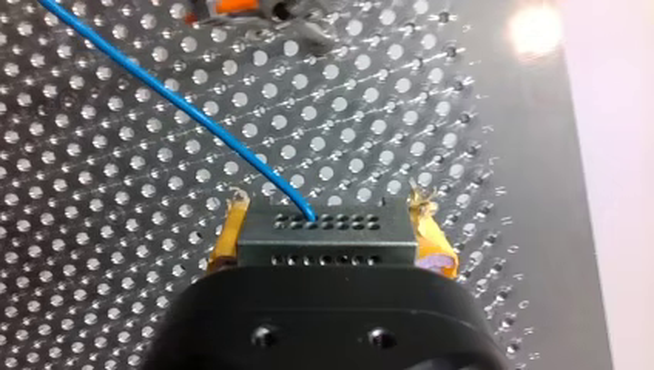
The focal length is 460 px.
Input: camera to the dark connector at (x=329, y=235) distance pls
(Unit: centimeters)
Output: Seen from the camera, the dark connector at (x=329, y=235) lies at a depth of 11.2 cm.
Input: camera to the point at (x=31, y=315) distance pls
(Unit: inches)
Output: The camera is separated from the point at (x=31, y=315) by 14.0 in.
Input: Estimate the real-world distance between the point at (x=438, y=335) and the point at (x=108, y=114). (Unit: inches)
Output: Going straight from the point at (x=438, y=335) to the point at (x=108, y=114) covers 11.5 in.
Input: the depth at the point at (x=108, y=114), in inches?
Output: Along the camera's viewing axis, the point at (x=108, y=114) is 12.1 in out.
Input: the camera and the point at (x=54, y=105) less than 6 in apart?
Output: no
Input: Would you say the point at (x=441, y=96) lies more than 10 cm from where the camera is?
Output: yes
